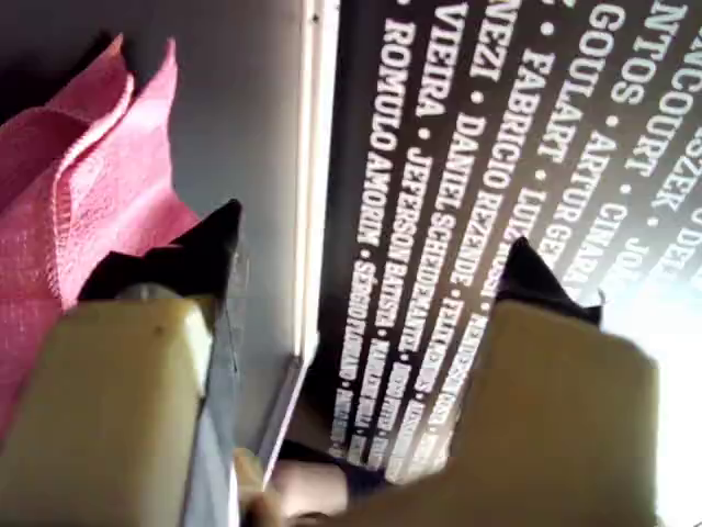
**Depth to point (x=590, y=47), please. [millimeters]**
It's roughly 521 mm from the lens.

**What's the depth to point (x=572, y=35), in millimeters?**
Its depth is about 517 mm.

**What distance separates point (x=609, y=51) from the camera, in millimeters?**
It's about 519 mm away.

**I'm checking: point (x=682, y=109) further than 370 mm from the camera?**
yes

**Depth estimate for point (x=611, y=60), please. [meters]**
It's roughly 0.525 m from the lens.

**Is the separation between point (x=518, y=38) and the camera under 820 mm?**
yes

